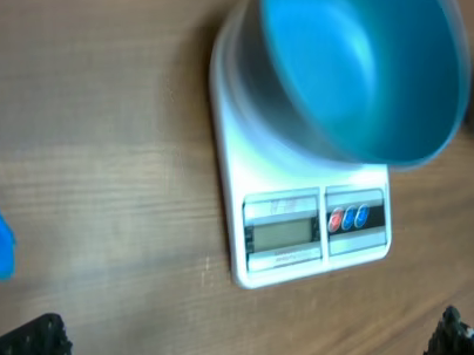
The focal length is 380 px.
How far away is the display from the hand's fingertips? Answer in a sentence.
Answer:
From the end effector fingertips to the display it is 0.188m.
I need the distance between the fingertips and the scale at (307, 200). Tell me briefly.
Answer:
The distance from the fingertips to the scale is 0.206m.
